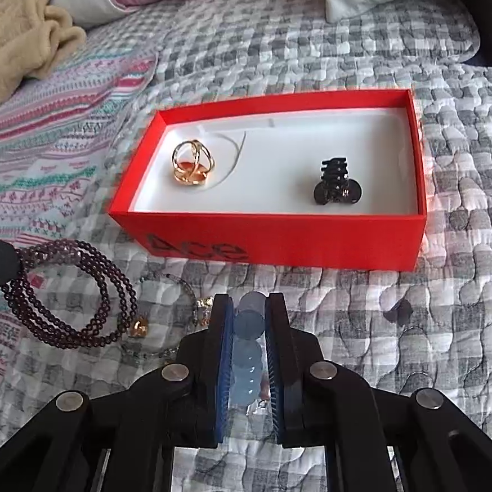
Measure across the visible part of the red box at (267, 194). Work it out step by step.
Physical span ~ 11.0 cm
Edges: (265, 265), (271, 95)
Span in the image = sqrt((271 - 265)**2 + (265 - 95)**2) = 170 px
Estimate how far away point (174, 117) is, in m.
0.25
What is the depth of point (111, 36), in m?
0.68
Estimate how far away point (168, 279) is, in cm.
23.3
